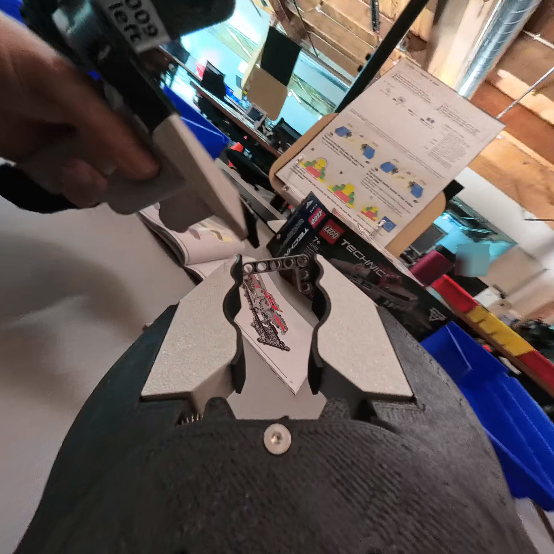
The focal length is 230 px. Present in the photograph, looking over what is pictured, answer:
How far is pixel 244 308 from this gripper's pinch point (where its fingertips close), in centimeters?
15.4

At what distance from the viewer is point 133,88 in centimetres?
10.5

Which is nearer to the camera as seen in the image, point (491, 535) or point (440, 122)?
point (491, 535)

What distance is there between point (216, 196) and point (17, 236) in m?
0.19

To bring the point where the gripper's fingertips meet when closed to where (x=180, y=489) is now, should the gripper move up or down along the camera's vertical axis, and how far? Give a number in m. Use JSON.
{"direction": "down", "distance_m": 0.053}

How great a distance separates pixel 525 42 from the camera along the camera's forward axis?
2820 millimetres

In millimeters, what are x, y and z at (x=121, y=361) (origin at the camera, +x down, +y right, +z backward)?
(25, -47, -70)

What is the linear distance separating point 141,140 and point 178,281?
0.546 feet

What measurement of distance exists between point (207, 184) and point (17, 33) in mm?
111

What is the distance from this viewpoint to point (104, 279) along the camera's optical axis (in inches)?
8.20

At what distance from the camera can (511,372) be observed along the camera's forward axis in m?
1.70

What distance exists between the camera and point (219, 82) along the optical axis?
12.046 feet

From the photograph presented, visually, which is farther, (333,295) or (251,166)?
(251,166)

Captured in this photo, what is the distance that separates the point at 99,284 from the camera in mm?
201

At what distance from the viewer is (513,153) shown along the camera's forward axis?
462.1 centimetres

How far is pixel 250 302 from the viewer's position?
1.001 feet

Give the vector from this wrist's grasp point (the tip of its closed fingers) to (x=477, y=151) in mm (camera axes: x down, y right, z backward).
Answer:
(-253, 427, -344)

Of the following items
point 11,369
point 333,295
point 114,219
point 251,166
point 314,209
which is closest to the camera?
point 333,295

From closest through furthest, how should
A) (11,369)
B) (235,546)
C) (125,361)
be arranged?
(235,546), (125,361), (11,369)

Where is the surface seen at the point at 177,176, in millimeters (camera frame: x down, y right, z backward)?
(-52, -52, -121)

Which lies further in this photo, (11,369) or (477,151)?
(477,151)

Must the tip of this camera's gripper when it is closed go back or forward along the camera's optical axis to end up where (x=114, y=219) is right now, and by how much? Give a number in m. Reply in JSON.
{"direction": "forward", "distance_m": 0.119}

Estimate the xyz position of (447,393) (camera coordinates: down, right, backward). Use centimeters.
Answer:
(3.1, 4.6, -6.2)

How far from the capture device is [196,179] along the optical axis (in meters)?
0.12

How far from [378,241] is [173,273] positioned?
0.40 m

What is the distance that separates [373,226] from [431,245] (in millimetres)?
2340

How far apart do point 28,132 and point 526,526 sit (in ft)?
2.21
